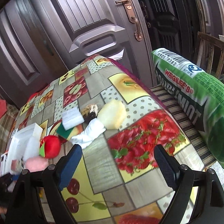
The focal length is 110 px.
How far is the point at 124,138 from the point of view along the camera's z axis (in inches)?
8.57

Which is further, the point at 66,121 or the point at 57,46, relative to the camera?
the point at 57,46

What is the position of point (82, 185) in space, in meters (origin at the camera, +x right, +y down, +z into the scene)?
(-0.066, 0.155, 0.181)

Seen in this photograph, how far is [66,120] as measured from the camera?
0.24 meters

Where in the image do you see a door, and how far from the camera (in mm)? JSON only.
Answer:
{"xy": [93, 34], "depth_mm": 701}

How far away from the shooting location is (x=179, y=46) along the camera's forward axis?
1.13 metres

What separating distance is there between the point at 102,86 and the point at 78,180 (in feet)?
0.97

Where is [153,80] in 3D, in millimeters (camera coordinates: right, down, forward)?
(497, -375, 1164)

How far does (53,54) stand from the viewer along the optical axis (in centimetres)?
61.7

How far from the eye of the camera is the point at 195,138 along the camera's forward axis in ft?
0.96

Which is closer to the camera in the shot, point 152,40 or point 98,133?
point 98,133

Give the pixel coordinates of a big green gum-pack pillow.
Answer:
(213, 112)

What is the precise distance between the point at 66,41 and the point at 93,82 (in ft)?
2.08

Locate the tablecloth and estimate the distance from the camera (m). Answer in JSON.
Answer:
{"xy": [101, 172], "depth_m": 0.189}

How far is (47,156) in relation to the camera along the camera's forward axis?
8.67 inches

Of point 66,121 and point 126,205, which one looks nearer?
point 126,205

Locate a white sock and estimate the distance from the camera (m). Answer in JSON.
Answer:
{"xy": [89, 134], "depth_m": 0.224}

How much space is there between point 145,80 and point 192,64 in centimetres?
85.5

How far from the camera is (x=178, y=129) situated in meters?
0.19

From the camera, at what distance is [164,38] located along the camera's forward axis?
1.25 metres

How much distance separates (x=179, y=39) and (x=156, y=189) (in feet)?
5.76
